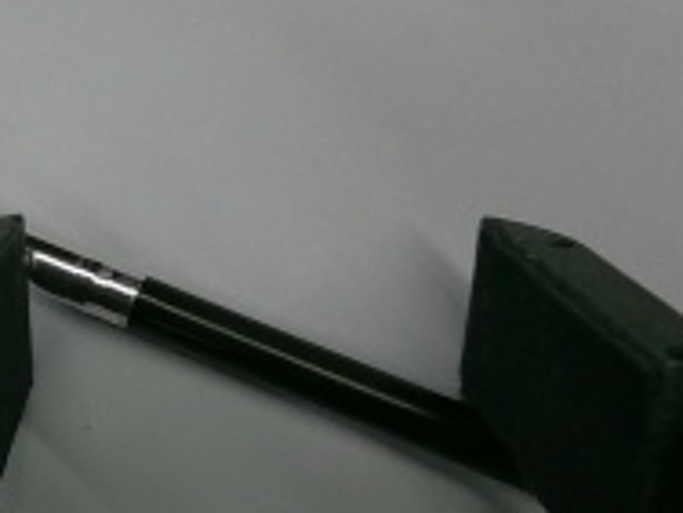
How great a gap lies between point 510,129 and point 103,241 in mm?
63

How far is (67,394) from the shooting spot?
0.332 feet

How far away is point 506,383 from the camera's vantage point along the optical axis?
0.293 ft

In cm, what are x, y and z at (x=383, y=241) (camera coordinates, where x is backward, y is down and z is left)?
(-11.6, -0.2, -0.5)

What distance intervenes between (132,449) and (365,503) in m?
0.031

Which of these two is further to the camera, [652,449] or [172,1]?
[172,1]

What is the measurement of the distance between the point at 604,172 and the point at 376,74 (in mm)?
36

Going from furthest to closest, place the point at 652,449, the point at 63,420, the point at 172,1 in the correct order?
the point at 172,1
the point at 63,420
the point at 652,449

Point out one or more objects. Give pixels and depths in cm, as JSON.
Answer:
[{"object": "small brush", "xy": [139, 311], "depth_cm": 10.3}]

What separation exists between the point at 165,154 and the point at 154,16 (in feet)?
0.078

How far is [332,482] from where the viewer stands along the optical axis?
0.105m

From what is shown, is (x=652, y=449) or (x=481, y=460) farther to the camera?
(x=481, y=460)

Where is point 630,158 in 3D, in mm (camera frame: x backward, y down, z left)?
(-127, -15, -42)

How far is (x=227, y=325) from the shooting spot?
0.343 ft

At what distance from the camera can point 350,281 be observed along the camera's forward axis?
113mm

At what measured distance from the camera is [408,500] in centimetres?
10.7

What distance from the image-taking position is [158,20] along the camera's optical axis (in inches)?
4.72

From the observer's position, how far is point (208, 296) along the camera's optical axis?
109 mm
